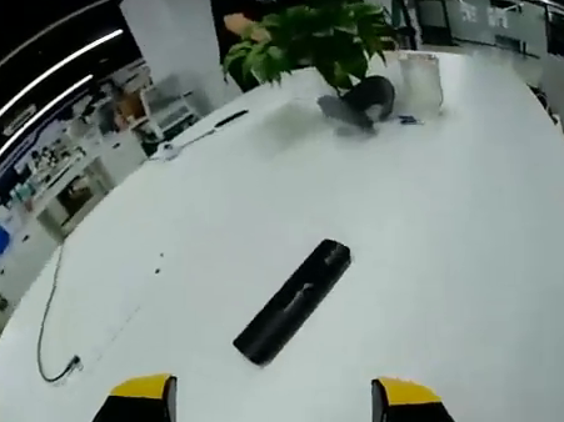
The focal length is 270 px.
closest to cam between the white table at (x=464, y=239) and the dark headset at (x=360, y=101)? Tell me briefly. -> Going with the white table.
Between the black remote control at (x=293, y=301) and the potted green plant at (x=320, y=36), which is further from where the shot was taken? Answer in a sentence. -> The potted green plant is more distant.
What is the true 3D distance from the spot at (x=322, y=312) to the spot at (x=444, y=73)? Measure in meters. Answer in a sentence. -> It's about 0.909 m.
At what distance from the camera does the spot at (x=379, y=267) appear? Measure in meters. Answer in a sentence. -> I'd estimate 0.253 m.
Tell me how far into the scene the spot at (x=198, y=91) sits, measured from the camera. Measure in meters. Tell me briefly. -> Looks like 2.607 m.
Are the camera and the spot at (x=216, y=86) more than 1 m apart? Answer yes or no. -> Yes.
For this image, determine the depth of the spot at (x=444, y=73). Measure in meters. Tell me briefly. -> Somewhere near 0.695 m.
